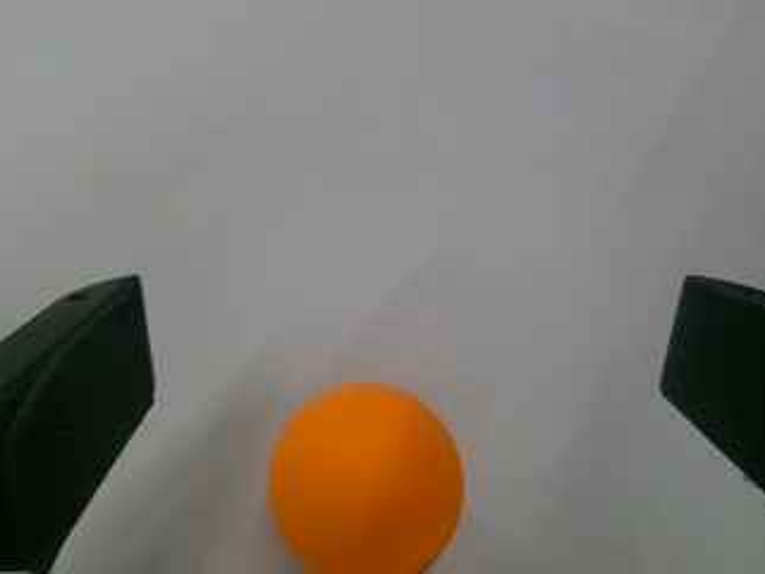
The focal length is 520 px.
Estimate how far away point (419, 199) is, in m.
0.174
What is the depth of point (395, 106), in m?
0.194
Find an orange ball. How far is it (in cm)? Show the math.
Position in the image: (366, 477)
Edge pixels: (268, 478), (462, 478)
Span in the image = 462 - 268 = 194 px
Real span ≈ 3.8 cm
Distance from the camera = focal length · real span / span in the image = 520 · 3.8 / 194 = 10.2 cm
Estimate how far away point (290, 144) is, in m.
0.178
